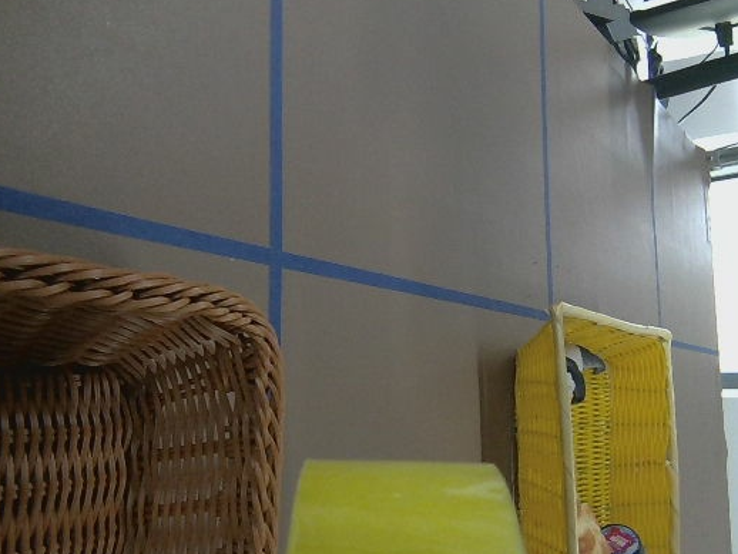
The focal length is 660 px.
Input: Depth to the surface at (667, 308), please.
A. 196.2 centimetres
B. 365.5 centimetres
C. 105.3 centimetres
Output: C.
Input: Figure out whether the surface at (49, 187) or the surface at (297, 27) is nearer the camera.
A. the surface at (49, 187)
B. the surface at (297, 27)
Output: A.
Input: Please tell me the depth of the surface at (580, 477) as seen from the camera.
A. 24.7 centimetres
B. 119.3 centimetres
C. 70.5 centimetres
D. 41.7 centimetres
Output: C.
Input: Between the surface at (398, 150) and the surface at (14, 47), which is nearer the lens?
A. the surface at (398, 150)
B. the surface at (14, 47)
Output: B.
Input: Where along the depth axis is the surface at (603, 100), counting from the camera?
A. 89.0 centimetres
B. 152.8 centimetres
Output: A.
